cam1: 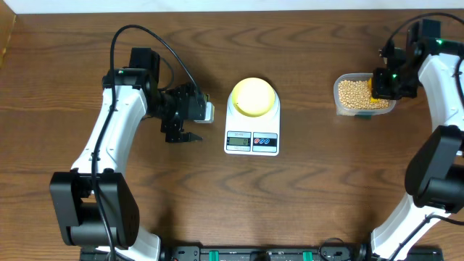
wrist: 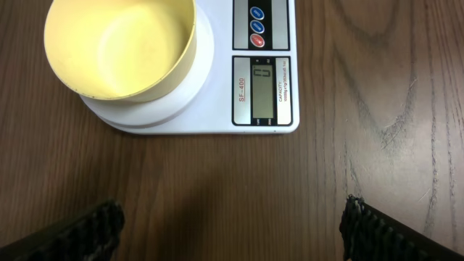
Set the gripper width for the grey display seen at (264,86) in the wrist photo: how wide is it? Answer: Roughly 2.0 cm.
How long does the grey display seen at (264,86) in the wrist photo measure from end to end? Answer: Roughly 5.2 cm.
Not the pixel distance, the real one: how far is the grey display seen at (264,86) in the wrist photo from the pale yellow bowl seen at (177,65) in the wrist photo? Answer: Roughly 8.8 cm.
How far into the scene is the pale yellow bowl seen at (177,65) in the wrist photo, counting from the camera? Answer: Roughly 16.5 cm.
